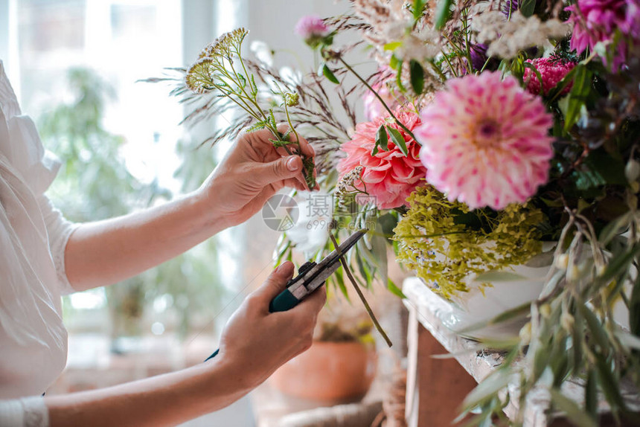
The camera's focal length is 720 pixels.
Q1. Straight-line distance, the teal handle grip @ (274, 307) to the yellow-green hydrangea @ (464, 241)? Answer in a sentence.
A1. The actual distance between the teal handle grip @ (274, 307) and the yellow-green hydrangea @ (464, 241) is close to 8.2 inches.

Q2. Compute the real length of the pruning shears. Answer in a sentence.
A2. The estimate for the length of the pruning shears is 8.5 inches.

Q3. Work out how long the teal handle grip @ (274, 307) is. Answer in a sentence.
A3. The longest visible dimension of the teal handle grip @ (274, 307) is 4.5 inches.

Q4. Which of these two is further from the camera: the pruning shears, the terracotta pot? Answer in a sentence.
A4. Comparing how far the pruning shears and the terracotta pot are from the camera, the farther is the terracotta pot.

Q5. Estimate the distance that separates the terracotta pot @ (328, 373) and the pruning shears @ (310, 277). Answer in a sentence.
A5. The segment joining the terracotta pot @ (328, 373) and the pruning shears @ (310, 277) has a length of 20.0 inches.

Q6. Looking at this picture, how long is the terracotta pot? Answer in a sentence.
A6. The span of the terracotta pot along its longest direction is 7.2 inches.

